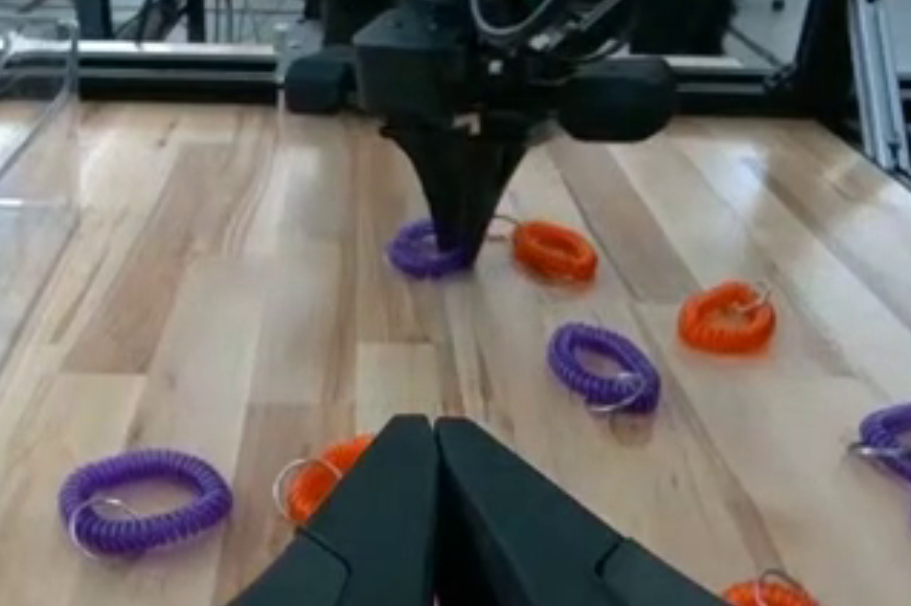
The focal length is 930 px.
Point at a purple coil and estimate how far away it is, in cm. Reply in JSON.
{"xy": [107, 535], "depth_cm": 29.4}
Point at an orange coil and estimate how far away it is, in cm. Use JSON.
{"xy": [728, 314], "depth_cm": 43.3}
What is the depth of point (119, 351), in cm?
40.1
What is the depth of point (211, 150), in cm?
61.9
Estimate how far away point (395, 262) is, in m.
0.480
